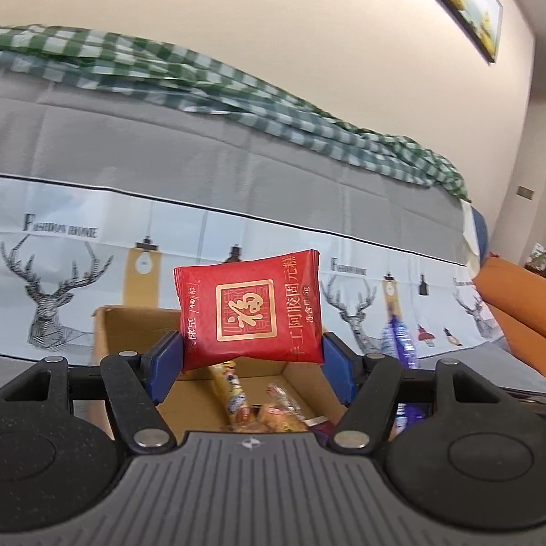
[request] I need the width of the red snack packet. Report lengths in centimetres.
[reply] 6.2 centimeters
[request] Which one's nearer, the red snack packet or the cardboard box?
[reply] the red snack packet
